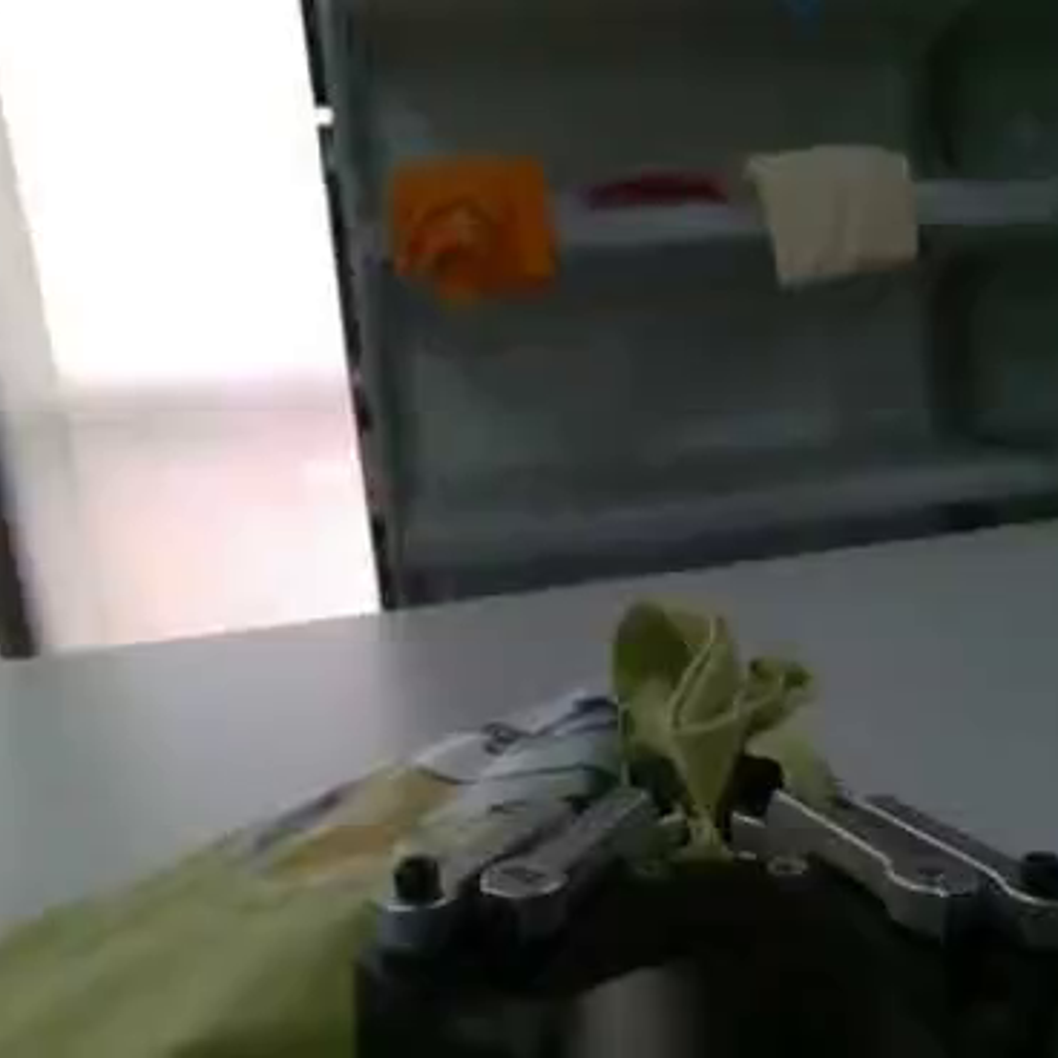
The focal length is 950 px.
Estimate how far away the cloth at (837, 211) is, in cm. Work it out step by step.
Real size: about 15.5 cm
Edge pixels: (824, 148), (850, 275)
Size in the image = sqrt((850 - 824)^2 + (275 - 148)^2) = 130 px
Distance from the camera = focal length * real size / size in the image = 950 * 15.5 / 130 = 113.3 cm
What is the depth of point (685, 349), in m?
1.522
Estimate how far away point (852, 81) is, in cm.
152.6
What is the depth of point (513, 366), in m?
1.473
